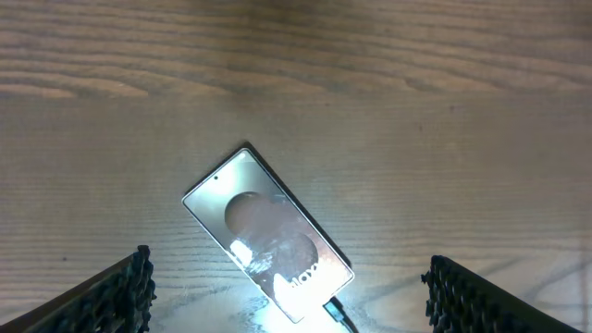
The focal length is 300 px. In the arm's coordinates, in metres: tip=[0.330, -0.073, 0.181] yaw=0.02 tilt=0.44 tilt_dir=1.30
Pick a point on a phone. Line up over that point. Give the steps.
Phone: pixel (245, 209)
Going straight down, the gripper lands at: (271, 196)
Error right in the image ≈ -0.022 m
Error up in the image ≈ -0.013 m
Image right, in the arm's axes = (cos(yaw), sin(yaw)) = (cos(0.02), sin(0.02)) = (1.000, 0.020)
Image up, in the arm's axes = (-sin(yaw), cos(yaw)) = (-0.020, 1.000)
Move = error right * image right + error up * image up = -0.022 * (1.000, 0.020) + (-0.013) * (-0.020, 1.000) = (-0.022, -0.013) m
New position = tip + move = (0.330, -0.073) + (-0.022, -0.013) = (0.308, -0.086) m
Distance to move = sqrt((-0.022)^2 + (-0.013)^2) = 0.026 m
Lined up before the move (within 0.02 m)? 0.026 >= 0.02, so no
